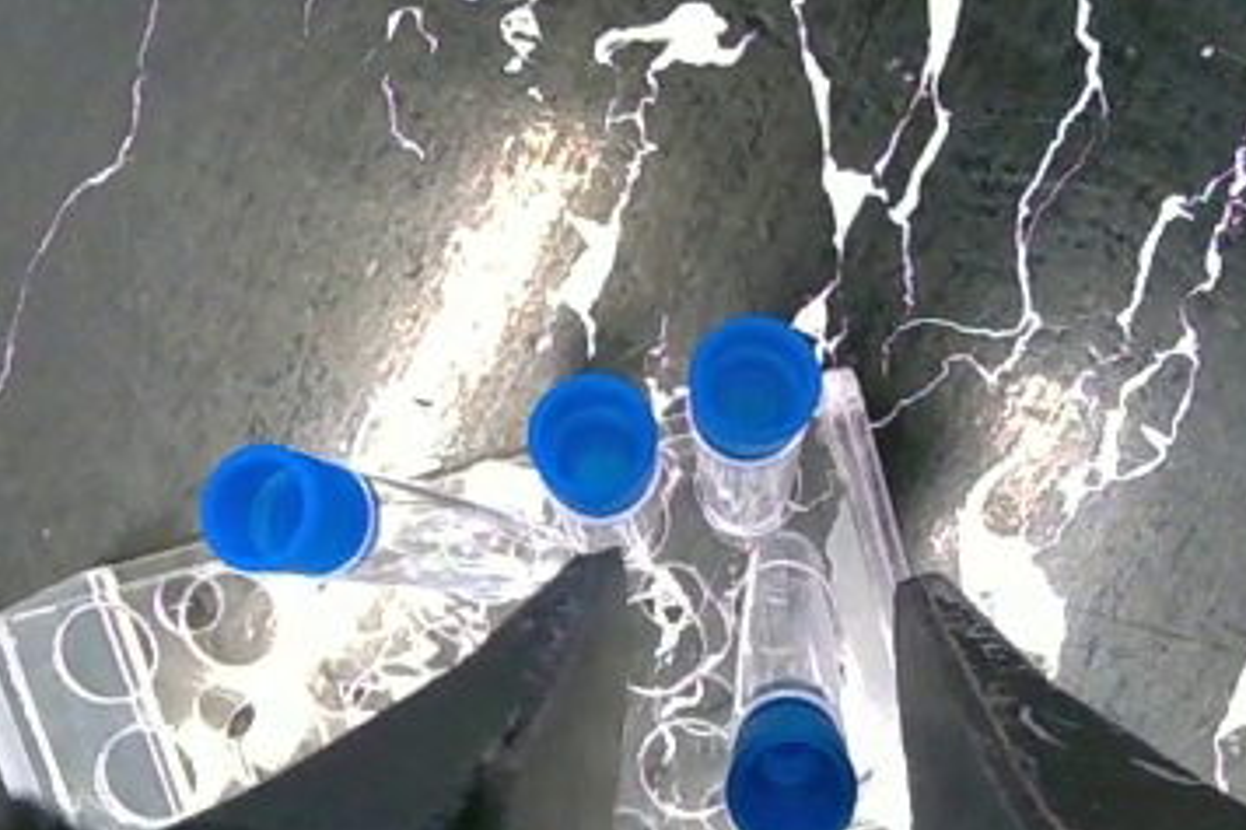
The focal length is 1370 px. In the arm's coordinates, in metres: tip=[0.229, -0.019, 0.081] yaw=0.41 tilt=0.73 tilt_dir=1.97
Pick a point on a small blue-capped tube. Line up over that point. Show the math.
Small blue-capped tube: pixel (754, 379)
Where the gripper would land: (769, 493)
Error right in the image ≈ -0.002 m
Error up in the image ≈ 0.026 m
Image right, in the arm's axes = (cos(yaw), sin(yaw)) = (cos(0.41), sin(0.41)) = (0.917, 0.399)
Image up, in the arm's axes = (-sin(yaw), cos(yaw)) = (-0.399, 0.917)
Move = error right * image right + error up * image up = -0.002 * (0.917, 0.399) + 0.026 * (-0.399, 0.917) = (-0.012, 0.023) m
New position = tip + move = (0.229, -0.019) + (-0.012, 0.023) = (0.217, 0.004) m
Distance to move = sqrt((-0.012)^2 + 0.023^2) = 0.026 m
Lined up already (within 0.02 m)? 0.026 >= 0.02, so no
